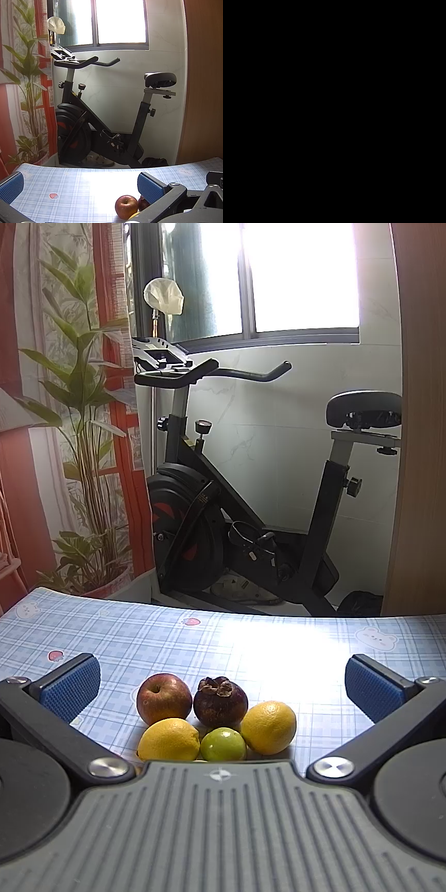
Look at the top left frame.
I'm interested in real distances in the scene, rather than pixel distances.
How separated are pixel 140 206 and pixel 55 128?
98.2 cm

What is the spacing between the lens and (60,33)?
159.2cm

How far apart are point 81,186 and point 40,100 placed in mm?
744

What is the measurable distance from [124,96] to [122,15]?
0.731m

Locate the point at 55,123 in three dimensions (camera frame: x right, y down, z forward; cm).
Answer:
(-40.6, 8.6, 124.4)

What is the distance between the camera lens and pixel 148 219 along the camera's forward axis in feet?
0.209

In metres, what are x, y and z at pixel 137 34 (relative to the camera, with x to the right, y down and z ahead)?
(0.246, -0.665, 1.442)

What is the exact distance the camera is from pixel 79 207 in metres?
0.440

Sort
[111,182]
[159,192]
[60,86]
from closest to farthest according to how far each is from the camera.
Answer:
[159,192]
[111,182]
[60,86]

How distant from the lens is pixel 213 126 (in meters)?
0.700

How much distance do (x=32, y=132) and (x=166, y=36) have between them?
1176 mm

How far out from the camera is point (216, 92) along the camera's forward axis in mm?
663

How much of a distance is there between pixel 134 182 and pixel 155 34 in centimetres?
109.3

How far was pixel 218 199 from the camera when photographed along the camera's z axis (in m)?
0.076

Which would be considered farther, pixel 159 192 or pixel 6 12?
pixel 6 12

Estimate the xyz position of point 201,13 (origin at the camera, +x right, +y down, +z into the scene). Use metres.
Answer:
(0.397, -0.418, 0.598)

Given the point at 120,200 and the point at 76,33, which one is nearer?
the point at 120,200

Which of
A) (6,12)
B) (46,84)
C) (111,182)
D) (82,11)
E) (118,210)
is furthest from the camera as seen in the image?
(82,11)

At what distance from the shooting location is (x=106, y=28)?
150.4 cm

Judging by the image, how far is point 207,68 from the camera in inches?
25.73

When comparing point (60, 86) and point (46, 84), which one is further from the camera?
point (60, 86)

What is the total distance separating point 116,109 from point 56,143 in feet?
1.840

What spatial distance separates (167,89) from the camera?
117.0 cm
